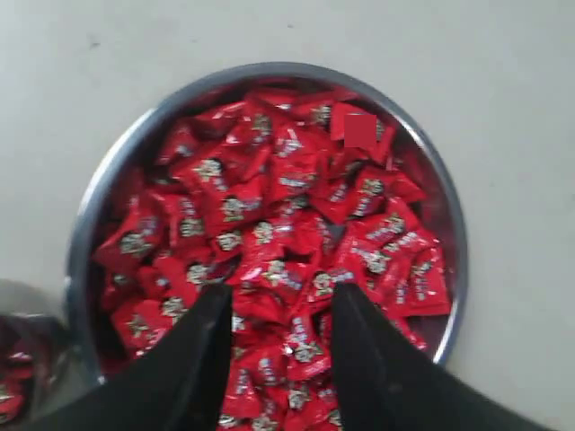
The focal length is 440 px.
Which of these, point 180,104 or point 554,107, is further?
point 554,107

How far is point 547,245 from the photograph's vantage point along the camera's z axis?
35.6 centimetres

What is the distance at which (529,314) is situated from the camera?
34.5 centimetres

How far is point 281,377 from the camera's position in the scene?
0.255 m

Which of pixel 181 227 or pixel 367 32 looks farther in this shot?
pixel 367 32

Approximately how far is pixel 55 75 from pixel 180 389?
0.242 meters

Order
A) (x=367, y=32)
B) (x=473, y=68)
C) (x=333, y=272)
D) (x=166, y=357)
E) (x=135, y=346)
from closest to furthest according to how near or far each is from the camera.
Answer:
(x=166, y=357) → (x=135, y=346) → (x=333, y=272) → (x=367, y=32) → (x=473, y=68)

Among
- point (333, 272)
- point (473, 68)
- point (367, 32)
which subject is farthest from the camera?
point (473, 68)

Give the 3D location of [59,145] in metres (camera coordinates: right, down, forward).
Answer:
(-0.129, -0.029, 0.254)

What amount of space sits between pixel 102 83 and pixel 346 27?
0.553 feet

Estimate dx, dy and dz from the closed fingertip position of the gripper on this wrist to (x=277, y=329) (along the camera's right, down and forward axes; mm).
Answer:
(-5, 46, 142)

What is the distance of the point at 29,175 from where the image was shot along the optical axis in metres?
0.248

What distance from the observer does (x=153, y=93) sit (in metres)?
0.272

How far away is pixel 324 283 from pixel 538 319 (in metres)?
0.194

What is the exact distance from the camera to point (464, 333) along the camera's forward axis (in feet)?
1.069

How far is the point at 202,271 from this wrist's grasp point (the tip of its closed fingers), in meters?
0.140

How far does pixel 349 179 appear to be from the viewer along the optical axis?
0.285 metres

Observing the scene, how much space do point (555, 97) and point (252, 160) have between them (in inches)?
10.72

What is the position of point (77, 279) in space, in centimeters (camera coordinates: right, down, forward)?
(-10.1, 4.0, 21.5)

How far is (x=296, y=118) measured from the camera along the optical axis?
0.274m

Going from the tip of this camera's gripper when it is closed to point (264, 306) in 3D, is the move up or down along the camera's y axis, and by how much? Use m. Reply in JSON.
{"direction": "down", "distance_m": 0.031}

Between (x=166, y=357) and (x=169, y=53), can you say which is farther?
(x=169, y=53)

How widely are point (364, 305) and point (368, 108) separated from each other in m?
0.202

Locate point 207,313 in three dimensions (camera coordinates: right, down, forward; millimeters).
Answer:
(-17, 25, 96)

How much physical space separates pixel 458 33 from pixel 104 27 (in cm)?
25.5

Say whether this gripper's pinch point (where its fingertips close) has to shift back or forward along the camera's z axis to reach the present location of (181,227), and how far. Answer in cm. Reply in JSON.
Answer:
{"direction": "forward", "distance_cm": 12.2}

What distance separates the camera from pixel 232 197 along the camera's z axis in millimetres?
252
